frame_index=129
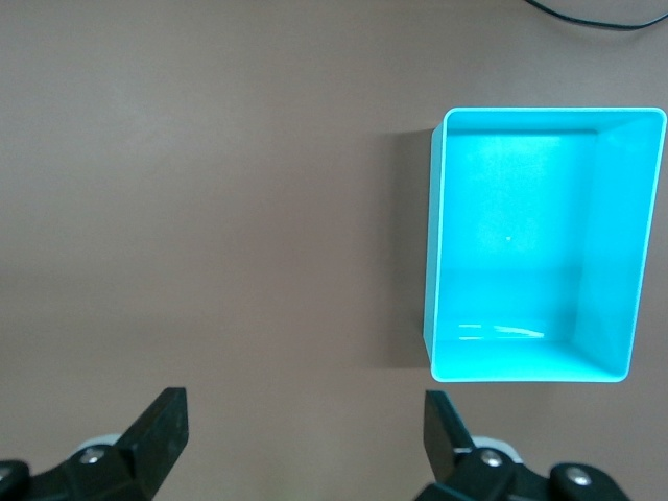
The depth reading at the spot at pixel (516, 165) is 540 millimetres.
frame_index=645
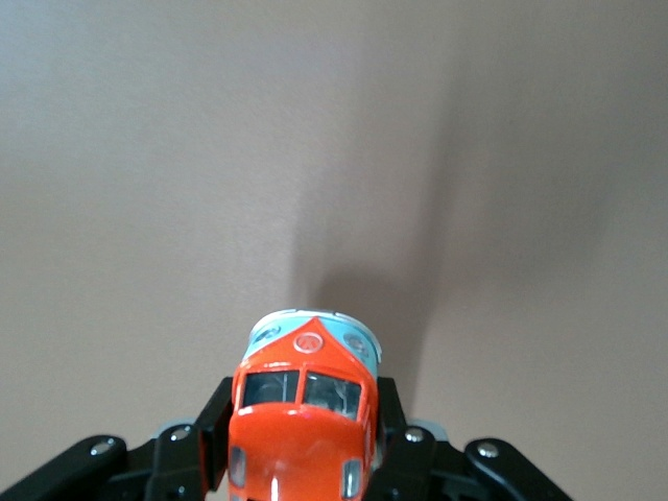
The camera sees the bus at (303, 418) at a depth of 110 millimetres.
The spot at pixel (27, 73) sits 210 millimetres from the camera.
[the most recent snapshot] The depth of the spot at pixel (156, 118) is 208 millimetres.
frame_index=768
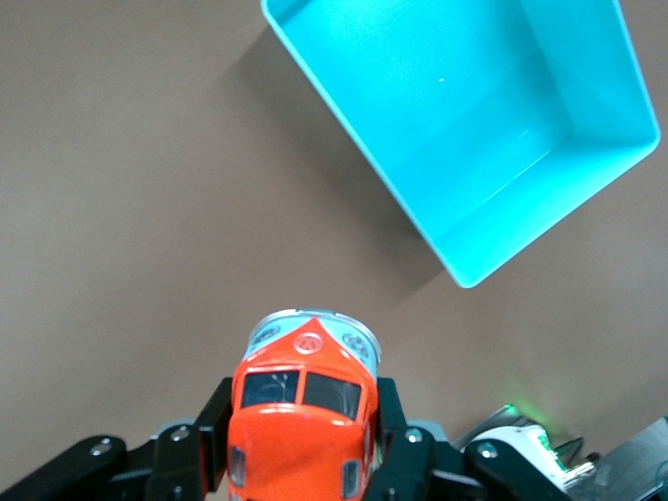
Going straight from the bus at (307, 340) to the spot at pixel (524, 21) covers 445 millimetres.
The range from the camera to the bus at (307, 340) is 134 millimetres.
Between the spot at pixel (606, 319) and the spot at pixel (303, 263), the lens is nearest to the spot at pixel (303, 263).
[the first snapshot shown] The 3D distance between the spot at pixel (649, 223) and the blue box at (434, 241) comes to 241 millimetres.
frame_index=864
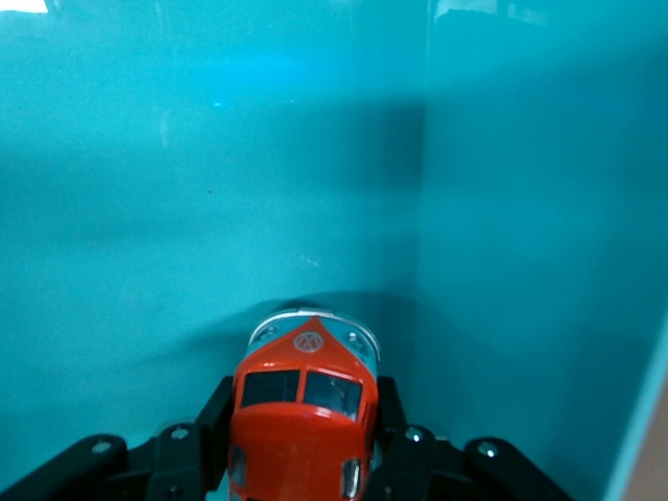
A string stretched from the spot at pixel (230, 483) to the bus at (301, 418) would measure 36 millimetres.
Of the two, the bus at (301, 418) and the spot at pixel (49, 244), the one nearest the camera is the bus at (301, 418).
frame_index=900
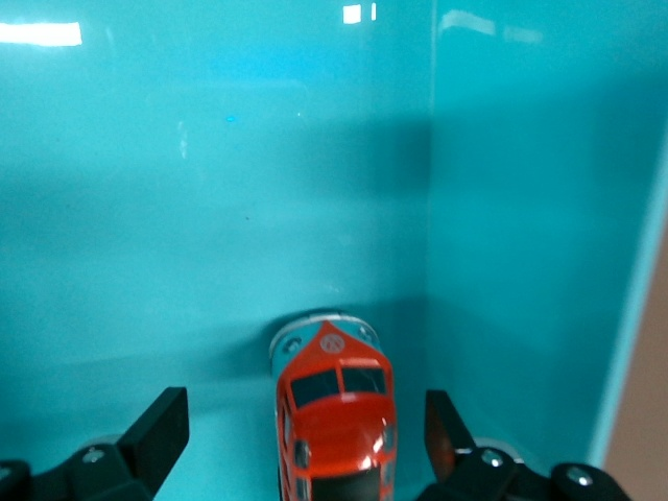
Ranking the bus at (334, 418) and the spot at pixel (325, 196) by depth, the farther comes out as the spot at pixel (325, 196).
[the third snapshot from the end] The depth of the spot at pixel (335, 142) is 431 millimetres.
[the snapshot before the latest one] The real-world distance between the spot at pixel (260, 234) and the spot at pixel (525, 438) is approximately 112 millimetres.
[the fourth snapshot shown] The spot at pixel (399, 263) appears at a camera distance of 172 millimetres.
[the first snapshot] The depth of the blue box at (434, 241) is 496 millimetres.
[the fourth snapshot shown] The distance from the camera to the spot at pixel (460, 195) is 138 millimetres.
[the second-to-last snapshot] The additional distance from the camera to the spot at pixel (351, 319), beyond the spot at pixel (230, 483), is 35 millimetres.
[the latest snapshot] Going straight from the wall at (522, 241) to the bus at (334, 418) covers 91 millimetres.
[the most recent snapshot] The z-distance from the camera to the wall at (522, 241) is 130 millimetres.
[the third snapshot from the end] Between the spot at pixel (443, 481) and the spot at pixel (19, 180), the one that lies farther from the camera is the spot at pixel (19, 180).
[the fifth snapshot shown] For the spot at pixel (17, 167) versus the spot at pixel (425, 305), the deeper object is the spot at pixel (425, 305).
